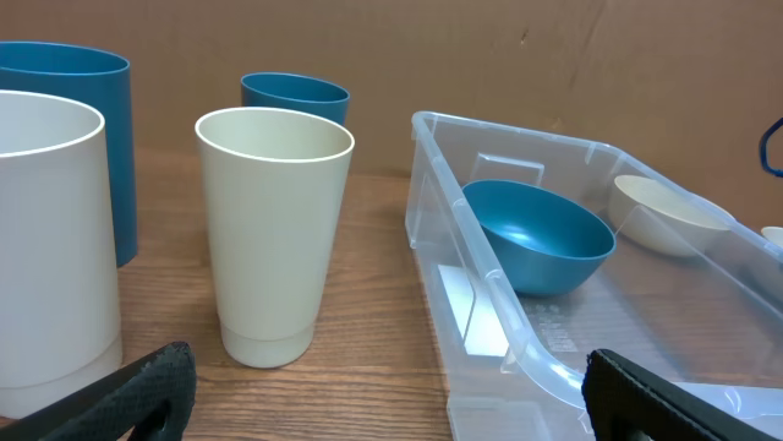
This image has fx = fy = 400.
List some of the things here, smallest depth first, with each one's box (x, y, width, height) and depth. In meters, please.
white plastic cup: [0, 91, 122, 327], 0.195 m
white plastic cup: [196, 108, 159, 260], 0.201 m
blue plastic cup: [0, 42, 137, 224], 0.263 m
clear plastic bin: [405, 113, 378, 328], 0.350 m
blue plastic cup: [241, 72, 109, 53], 0.353 m
white bowl: [608, 175, 125, 82], 0.434 m
blue bowl: [462, 180, 153, 116], 0.471 m

